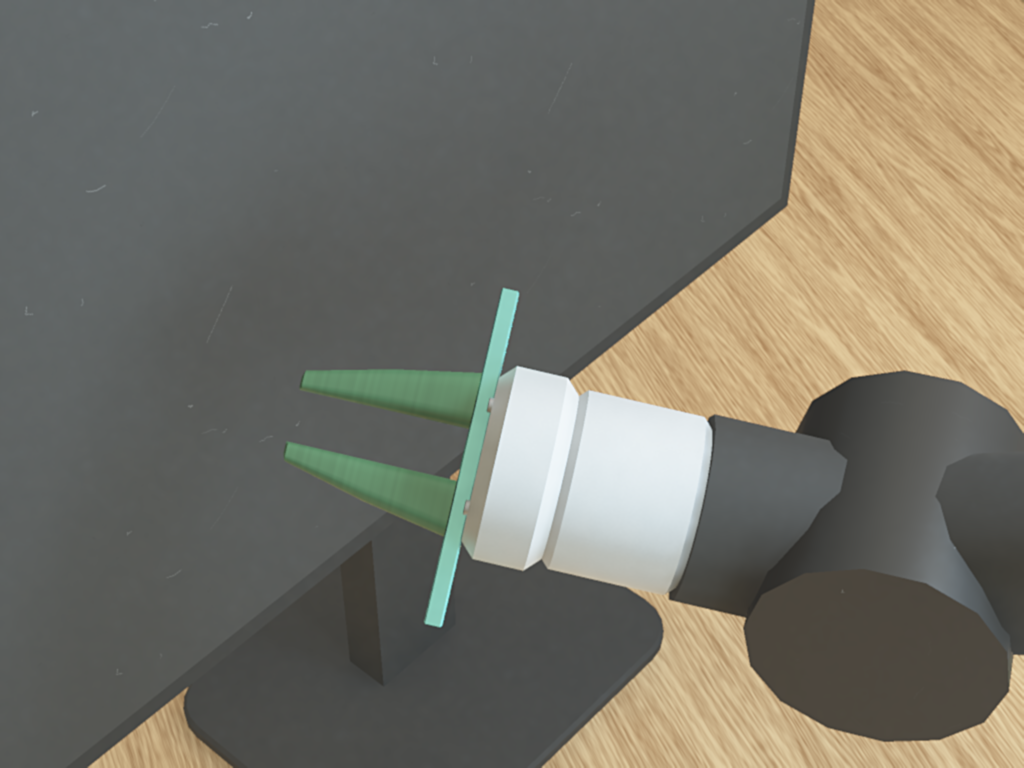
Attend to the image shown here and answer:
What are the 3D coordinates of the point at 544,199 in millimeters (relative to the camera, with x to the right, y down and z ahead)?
(15, -83, 805)

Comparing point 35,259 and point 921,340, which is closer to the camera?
point 35,259

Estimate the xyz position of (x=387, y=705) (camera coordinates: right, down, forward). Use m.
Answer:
(-0.064, 0.166, 0.922)

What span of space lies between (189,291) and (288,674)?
1.128 ft

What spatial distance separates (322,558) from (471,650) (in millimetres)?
169

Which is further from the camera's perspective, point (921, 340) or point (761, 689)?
point (921, 340)

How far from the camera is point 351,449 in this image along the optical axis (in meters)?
0.78

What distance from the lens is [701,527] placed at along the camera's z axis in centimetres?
56.9

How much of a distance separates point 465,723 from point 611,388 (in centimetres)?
27.1

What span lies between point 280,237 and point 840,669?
0.856 feet

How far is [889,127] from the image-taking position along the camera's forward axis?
1.30 meters

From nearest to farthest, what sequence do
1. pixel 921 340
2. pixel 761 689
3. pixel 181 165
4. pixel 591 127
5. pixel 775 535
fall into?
pixel 775 535 < pixel 181 165 < pixel 591 127 < pixel 761 689 < pixel 921 340

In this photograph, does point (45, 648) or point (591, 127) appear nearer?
point (45, 648)

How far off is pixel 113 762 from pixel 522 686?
0.696ft

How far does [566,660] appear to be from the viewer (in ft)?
3.09

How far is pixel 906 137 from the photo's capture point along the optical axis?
50.94 inches

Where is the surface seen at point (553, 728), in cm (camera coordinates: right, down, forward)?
(2.1, 17.6, 91.2)

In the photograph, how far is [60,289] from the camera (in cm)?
59.6

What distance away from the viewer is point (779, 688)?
59.3cm

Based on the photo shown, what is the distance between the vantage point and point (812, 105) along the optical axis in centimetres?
132.2

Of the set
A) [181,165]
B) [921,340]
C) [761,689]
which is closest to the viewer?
[181,165]

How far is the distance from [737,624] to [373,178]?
0.39m

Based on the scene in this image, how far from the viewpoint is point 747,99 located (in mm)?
911
